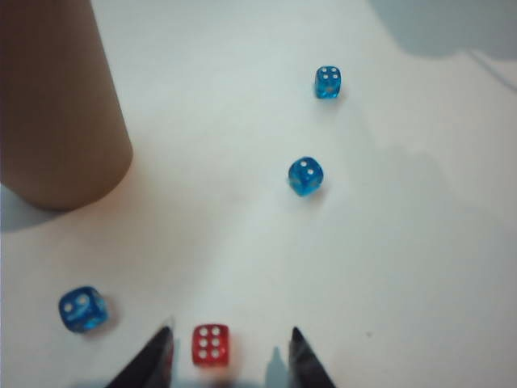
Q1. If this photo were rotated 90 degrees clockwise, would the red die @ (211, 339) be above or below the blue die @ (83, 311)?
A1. below

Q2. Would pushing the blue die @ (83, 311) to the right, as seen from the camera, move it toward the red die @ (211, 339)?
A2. yes

